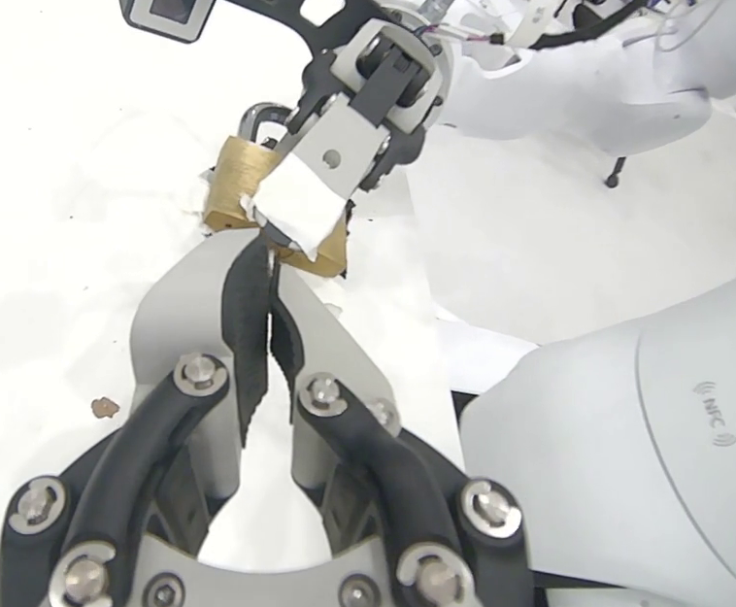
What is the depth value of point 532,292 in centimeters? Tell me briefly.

Point 532,292 sits about 170.7 centimeters away.

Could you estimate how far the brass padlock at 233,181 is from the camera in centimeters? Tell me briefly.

I'd estimate 12.7 centimeters.

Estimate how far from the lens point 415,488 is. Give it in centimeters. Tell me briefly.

The camera is 7.6 centimeters from point 415,488.

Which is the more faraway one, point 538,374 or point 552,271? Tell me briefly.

Point 552,271 is more distant.

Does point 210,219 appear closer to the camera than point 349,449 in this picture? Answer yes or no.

no

